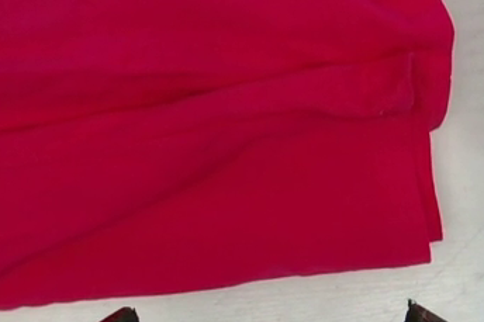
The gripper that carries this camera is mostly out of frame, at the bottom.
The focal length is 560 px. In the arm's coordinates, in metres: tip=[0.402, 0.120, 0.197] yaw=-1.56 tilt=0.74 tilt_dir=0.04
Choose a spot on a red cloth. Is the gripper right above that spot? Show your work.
Red cloth: pixel (201, 117)
Spot straight below the gripper: (282, 231)
Error right in the image: about -0.044 m
Error up in the image: about 0.064 m
Image right, in the arm's axes = (cos(yaw), sin(yaw)) = (cos(-1.56), sin(-1.56)) = (0.011, -1.000)
Image up, in the arm's axes = (-sin(yaw), cos(yaw)) = (1.000, 0.011)
Move = error right * image right + error up * image up = -0.044 * (0.011, -1.000) + 0.064 * (1.000, 0.011) = (0.064, 0.045) m
New position = tip + move = (0.402, 0.120) + (0.064, 0.045) = (0.466, 0.165) m
Distance to move = sqrt(0.064^2 + 0.045^2) = 0.078 m
Lined up (within 0.02 m)? 0.078 >= 0.02, so no
